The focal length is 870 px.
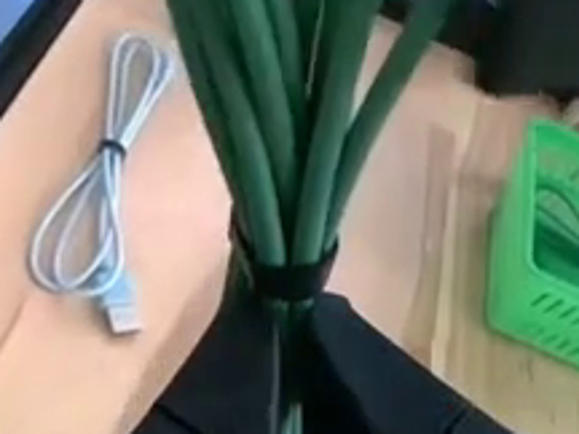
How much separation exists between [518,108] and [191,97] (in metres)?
0.227

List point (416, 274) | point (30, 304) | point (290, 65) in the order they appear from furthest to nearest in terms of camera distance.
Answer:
1. point (416, 274)
2. point (30, 304)
3. point (290, 65)

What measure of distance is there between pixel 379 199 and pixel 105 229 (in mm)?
155

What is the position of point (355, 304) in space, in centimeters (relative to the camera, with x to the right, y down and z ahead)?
(2.9, 4.0, 41.4)

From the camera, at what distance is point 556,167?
0.476 meters

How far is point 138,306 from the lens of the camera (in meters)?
0.365

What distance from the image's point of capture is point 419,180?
0.487 m

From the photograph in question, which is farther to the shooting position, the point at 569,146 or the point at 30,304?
the point at 569,146

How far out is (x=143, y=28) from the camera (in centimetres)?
47.7

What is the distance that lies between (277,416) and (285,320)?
0.024m

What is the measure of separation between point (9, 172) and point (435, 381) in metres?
0.331

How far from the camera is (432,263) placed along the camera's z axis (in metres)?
0.450

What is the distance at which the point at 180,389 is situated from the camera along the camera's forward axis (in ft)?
0.255

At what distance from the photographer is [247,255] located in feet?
0.333

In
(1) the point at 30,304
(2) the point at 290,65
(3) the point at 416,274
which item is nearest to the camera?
(2) the point at 290,65

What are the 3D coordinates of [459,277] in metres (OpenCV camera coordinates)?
(0.085, 0.030, 0.451)

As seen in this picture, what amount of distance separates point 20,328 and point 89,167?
0.090 m

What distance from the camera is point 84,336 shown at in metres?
0.346

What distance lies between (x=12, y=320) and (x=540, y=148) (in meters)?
0.283

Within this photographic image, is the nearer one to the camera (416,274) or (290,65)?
(290,65)

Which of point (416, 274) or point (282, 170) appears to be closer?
point (282, 170)

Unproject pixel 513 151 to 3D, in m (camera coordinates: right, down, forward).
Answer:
(0.133, -0.040, 0.536)

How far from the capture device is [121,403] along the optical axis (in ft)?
1.102
